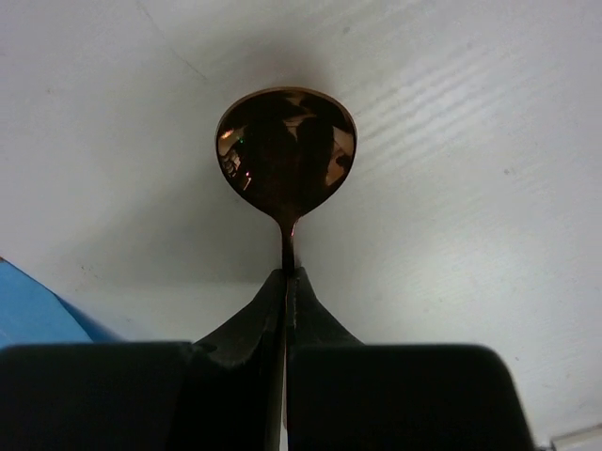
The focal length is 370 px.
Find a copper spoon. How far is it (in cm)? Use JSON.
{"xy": [285, 140], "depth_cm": 10.7}
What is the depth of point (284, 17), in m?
0.097
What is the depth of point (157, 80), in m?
0.104
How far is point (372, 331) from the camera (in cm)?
17.9
